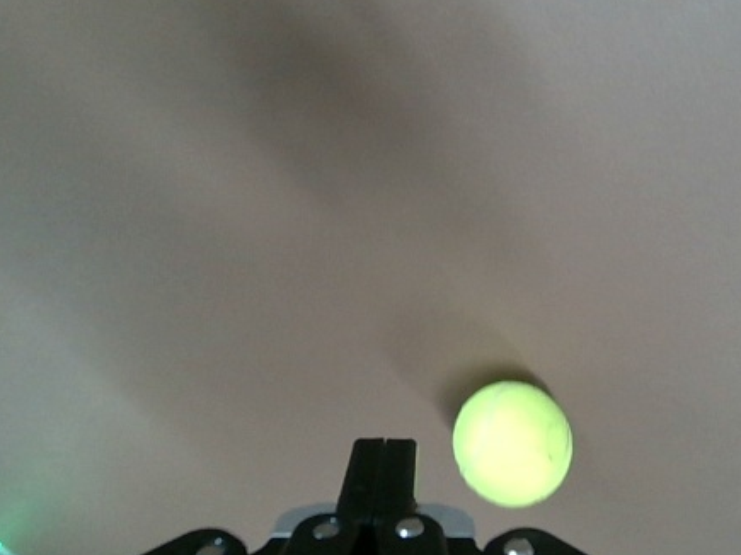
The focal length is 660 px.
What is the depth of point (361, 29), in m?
0.297
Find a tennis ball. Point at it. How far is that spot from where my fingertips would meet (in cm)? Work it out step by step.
Where the fingertips would meet: pixel (382, 478), depth ≈ 16.4 cm
Tennis ball: pixel (511, 433), depth ≈ 34.2 cm
Ahead = object depth - fingertip depth = 34.2 - 16.4 = 17.8 cm
Right of the fingertips ≈ 5.6 cm
Down from the fingertips ≈ 4.4 cm
Distance = √(ahead² + right² + down²) = √(17.8² + 5.6² + 4.4²) = 19.2 cm
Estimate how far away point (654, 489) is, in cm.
42.4
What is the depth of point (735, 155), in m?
0.315
